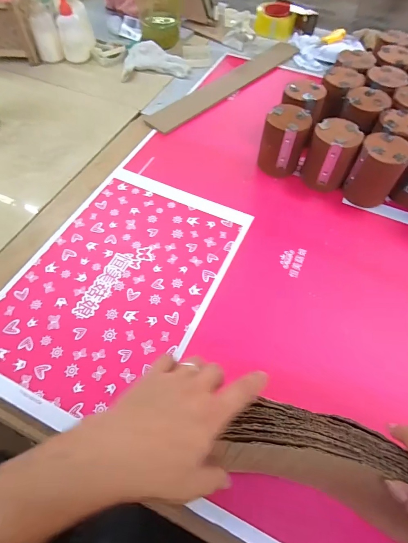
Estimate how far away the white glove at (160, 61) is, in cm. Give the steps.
Endpoints: (122, 70), (191, 66)
Actual span ~ 17.5 cm
Apparent span = sqrt((191 - 122)**2 + (70 - 66)**2) = 69 px
Focal length ~ 320 px
Distance from the camera = focal length * actual span / apparent span = 320 * 17.5 / 69 = 81.2 cm
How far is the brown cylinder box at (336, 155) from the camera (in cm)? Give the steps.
Endpoints: (346, 119), (312, 189)
Actual span ~ 13.9 cm
Apparent span = sqrt((346 - 312)**2 + (189 - 119)**2) = 78 px
Distance from the camera = focal length * actual span / apparent span = 320 * 13.9 / 78 = 57.0 cm
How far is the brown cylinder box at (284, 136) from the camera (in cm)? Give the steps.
Endpoints: (294, 105), (270, 176)
Actual span ~ 13.8 cm
Apparent span = sqrt((294 - 270)**2 + (176 - 105)**2) = 75 px
Distance from the camera = focal length * actual span / apparent span = 320 * 13.8 / 75 = 58.9 cm
